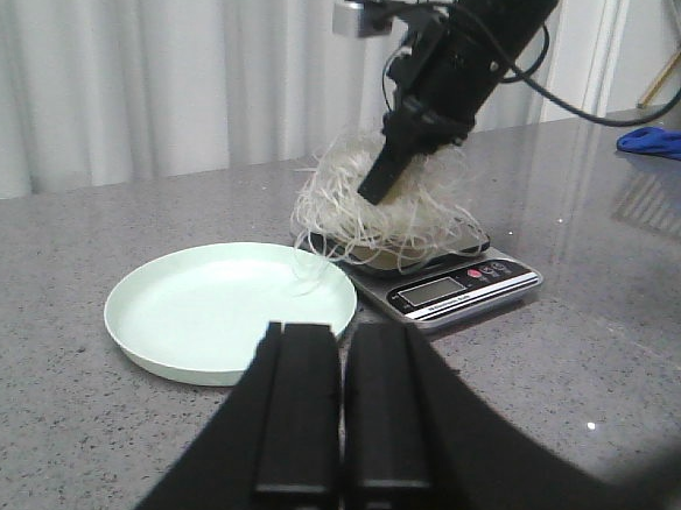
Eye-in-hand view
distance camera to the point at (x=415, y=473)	3.1 inches
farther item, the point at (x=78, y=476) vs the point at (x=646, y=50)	the point at (x=646, y=50)
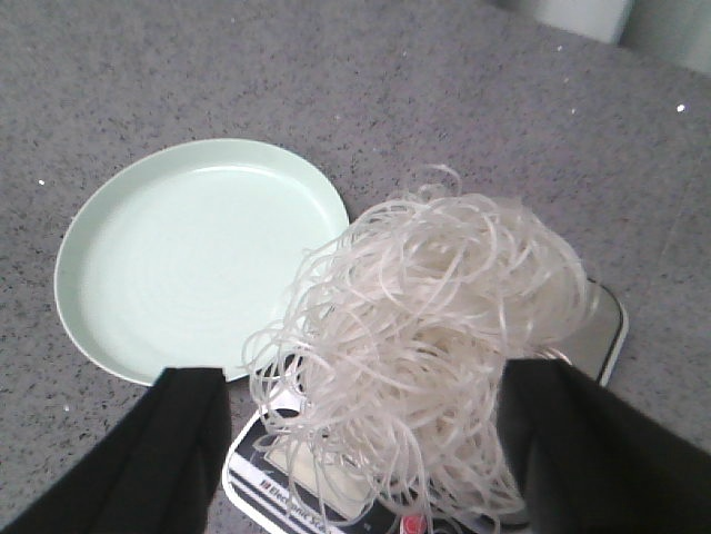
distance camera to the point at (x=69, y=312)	12.9 inches
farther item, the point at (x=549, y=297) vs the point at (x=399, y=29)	the point at (x=399, y=29)
